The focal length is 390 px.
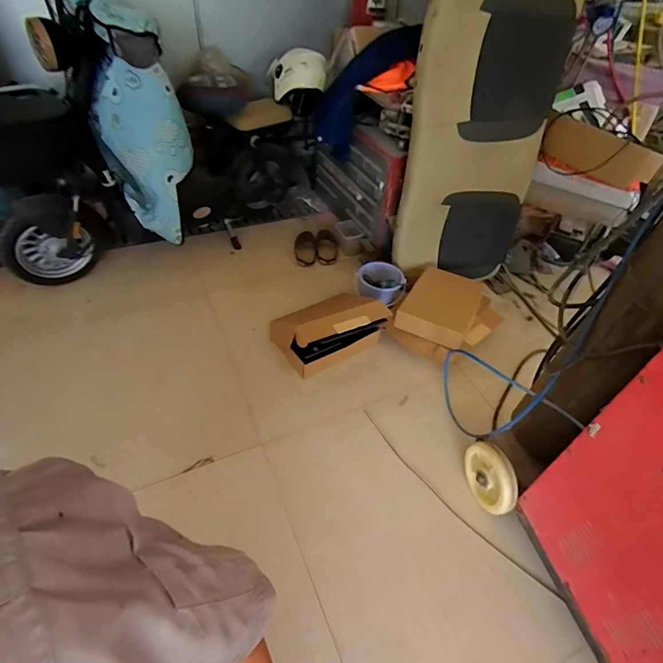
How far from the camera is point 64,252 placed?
1.610 meters

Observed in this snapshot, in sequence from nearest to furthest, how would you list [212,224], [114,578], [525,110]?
[114,578] → [525,110] → [212,224]

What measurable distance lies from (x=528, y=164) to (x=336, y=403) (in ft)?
4.037

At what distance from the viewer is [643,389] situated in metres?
0.680

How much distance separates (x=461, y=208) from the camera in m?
1.645

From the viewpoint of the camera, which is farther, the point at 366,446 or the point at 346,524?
the point at 366,446

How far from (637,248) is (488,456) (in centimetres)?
65.2

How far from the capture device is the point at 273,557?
1.012m

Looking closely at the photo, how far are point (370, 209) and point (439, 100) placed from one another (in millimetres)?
647

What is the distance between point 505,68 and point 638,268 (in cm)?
96.2

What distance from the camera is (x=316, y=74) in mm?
1801

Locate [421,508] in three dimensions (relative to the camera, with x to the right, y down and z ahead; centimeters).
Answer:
(26.5, 51.8, 114.3)

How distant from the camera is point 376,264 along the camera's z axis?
1.696 meters

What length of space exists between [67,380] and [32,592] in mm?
1540

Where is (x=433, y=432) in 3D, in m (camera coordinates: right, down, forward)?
(0.352, 0.349, 1.343)

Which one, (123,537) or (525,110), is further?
(525,110)

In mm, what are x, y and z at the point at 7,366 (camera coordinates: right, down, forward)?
(-1234, 132, 1484)

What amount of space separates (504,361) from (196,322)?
1.253 m

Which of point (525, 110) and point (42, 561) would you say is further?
point (525, 110)

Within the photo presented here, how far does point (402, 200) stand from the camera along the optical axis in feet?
5.468

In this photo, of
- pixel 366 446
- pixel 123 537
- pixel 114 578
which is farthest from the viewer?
pixel 366 446

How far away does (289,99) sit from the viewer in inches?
74.74

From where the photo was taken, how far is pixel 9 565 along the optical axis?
0.514 feet
